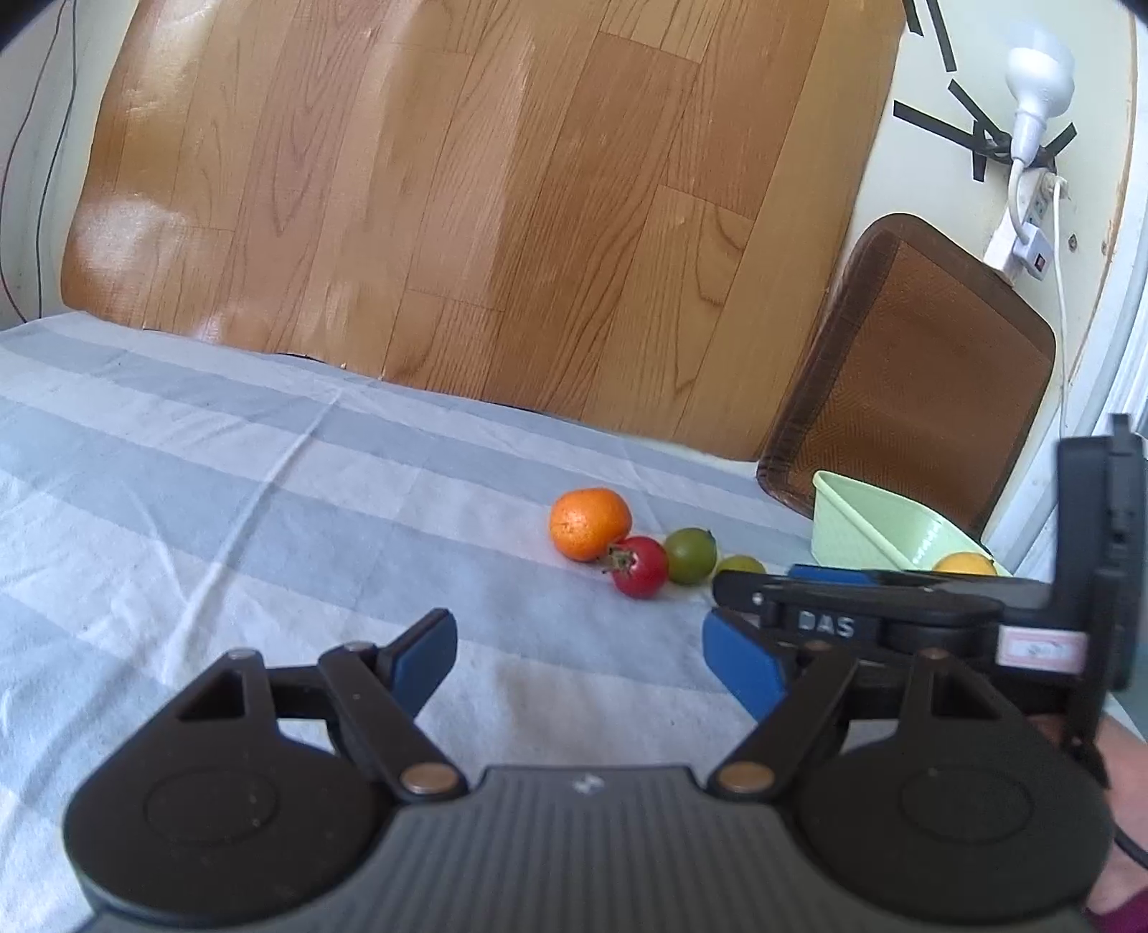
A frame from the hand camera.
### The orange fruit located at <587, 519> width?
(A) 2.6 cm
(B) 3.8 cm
B

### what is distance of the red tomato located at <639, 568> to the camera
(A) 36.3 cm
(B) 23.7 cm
B

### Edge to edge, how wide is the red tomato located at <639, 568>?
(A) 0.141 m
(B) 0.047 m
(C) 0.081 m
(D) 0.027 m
D

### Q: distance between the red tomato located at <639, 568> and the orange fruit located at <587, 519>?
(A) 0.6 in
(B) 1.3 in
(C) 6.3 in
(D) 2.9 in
B

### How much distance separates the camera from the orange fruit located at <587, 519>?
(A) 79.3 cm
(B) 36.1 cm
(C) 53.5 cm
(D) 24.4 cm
D

